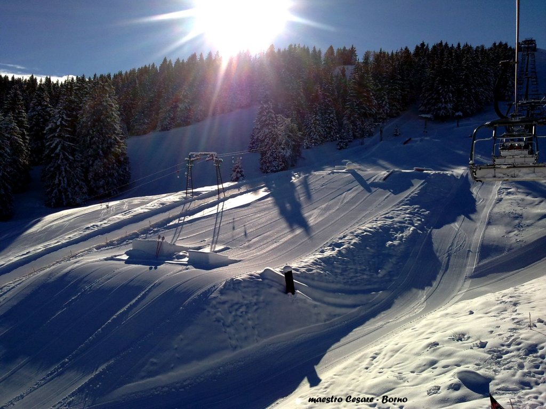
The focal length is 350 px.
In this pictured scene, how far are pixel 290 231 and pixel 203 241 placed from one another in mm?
4482

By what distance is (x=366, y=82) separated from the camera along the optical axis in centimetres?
5259

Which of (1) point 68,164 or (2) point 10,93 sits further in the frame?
(2) point 10,93

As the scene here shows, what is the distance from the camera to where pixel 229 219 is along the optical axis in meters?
20.5

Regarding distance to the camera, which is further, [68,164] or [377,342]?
[68,164]

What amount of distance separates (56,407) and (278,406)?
5207 millimetres

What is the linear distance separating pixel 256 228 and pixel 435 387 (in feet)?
44.0

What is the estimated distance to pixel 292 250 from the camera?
16.0 metres

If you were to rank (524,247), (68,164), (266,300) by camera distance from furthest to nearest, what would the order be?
1. (68,164)
2. (524,247)
3. (266,300)

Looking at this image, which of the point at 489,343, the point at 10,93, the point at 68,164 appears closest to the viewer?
the point at 489,343

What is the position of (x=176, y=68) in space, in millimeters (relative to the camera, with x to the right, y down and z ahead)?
(-21734, -30596, 77625)

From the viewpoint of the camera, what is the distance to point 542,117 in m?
7.81

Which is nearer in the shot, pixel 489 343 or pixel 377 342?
pixel 489 343

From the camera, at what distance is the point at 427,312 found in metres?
11.3

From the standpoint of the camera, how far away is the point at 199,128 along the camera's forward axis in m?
57.4

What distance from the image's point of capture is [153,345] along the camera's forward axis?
9383 mm

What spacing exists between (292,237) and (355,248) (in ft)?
11.0

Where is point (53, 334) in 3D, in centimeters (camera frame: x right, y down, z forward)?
(-640, 379, 1008)

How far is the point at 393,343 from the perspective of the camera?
8.95 metres

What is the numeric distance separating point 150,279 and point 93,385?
3825mm

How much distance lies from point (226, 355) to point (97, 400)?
320cm

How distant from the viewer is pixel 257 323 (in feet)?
34.3

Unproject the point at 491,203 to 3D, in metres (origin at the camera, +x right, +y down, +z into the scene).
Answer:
(12.69, -0.08, 20.09)
